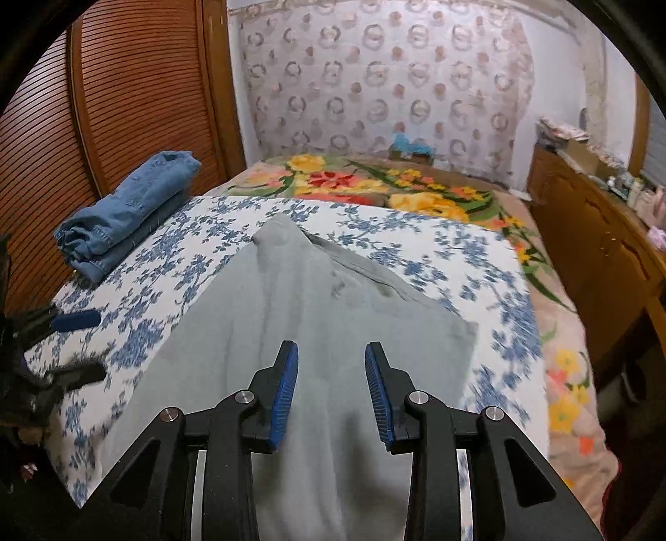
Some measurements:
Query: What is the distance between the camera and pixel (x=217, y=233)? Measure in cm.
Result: Roughly 34.9cm.
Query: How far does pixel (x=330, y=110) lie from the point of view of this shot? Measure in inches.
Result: Roughly 67.0in.
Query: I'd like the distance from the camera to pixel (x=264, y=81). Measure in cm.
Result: Roughly 161.2cm.
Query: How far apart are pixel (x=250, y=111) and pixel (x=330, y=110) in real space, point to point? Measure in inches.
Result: Roughly 29.1in.
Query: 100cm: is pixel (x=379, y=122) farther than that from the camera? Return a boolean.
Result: True
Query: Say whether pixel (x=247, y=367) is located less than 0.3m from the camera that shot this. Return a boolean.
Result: True
